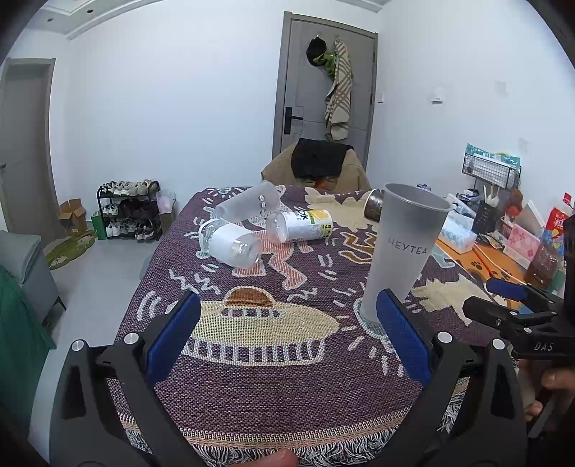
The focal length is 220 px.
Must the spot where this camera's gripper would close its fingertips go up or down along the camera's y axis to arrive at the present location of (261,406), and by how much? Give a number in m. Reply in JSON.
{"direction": "down", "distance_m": 0.142}

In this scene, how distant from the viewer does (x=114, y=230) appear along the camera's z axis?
1.64 metres

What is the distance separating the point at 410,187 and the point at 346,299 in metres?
0.19

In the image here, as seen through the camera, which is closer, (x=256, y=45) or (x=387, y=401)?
(x=387, y=401)

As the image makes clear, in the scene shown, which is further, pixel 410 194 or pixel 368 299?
pixel 368 299

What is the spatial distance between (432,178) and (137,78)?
2448mm

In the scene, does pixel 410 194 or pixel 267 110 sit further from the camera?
pixel 267 110

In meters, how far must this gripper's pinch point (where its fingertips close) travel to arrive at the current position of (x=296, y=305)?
0.19

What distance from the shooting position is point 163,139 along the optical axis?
5.184 ft

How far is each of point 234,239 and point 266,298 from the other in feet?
0.35

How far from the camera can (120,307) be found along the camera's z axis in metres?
1.06

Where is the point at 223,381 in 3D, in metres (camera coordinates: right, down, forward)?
(-0.070, 0.163, 0.191)

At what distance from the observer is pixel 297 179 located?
3.977 ft

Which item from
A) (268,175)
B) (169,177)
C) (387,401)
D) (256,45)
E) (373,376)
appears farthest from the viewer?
(169,177)

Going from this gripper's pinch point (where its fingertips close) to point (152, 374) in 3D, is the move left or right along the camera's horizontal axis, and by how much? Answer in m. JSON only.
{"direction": "left", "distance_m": 0.048}

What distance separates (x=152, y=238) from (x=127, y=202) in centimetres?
42.1

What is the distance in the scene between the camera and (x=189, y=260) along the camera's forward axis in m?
0.37

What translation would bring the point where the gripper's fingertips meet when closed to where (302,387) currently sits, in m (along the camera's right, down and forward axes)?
(0.016, 0.134, 0.063)

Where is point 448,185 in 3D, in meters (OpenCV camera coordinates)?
(0.932, -0.262, 1.016)

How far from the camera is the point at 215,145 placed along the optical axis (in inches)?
67.09

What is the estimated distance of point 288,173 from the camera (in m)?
1.21

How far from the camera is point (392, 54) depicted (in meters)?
1.26

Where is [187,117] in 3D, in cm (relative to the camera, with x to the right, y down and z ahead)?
(-84.1, -94.6, 154.4)

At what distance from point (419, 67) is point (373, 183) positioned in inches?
44.49

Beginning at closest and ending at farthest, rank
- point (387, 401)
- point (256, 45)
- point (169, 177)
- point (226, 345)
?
point (387, 401) → point (226, 345) → point (256, 45) → point (169, 177)

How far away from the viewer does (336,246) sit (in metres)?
0.47

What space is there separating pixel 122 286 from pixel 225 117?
1550 mm
